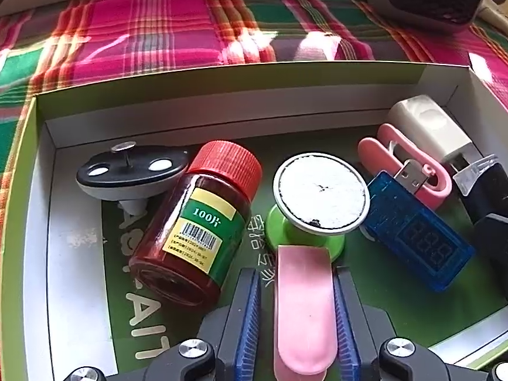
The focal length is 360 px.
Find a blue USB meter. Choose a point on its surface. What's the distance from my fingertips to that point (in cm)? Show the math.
Where the fingertips would meet: pixel (290, 279), depth: about 13.1 cm
Blue USB meter: pixel (416, 233), depth: about 13.8 cm
Ahead = object depth - fingertip depth = 13.8 - 13.1 = 0.7 cm
Right of the fingertips: about 5.0 cm
Down from the fingertips: about -1.6 cm
Distance = sqrt(ahead^2 + right^2 + down^2) = sqrt(0.7^2 + 5.0^2 + (-1.6)^2) = 5.3 cm
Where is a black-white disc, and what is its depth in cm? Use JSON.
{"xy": [132, 172], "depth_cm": 12.5}
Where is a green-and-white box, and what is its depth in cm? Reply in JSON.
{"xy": [234, 81], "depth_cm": 15.9}
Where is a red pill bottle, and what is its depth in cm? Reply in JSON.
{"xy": [199, 221], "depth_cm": 10.8}
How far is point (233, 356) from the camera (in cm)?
7.7
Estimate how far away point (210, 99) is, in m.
0.161
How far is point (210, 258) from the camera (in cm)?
10.5
